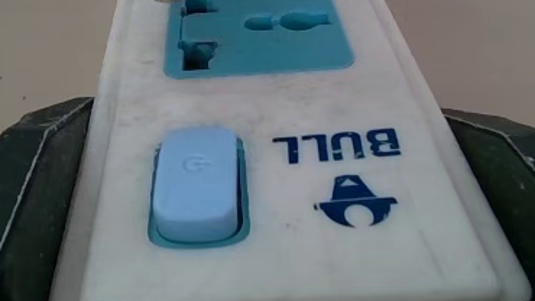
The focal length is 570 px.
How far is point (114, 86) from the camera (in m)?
0.097
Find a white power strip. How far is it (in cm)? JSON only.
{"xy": [327, 281], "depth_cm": 6.5}
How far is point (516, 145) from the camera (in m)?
0.074
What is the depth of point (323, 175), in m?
0.077
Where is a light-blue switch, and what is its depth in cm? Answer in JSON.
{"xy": [195, 191], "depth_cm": 7.2}
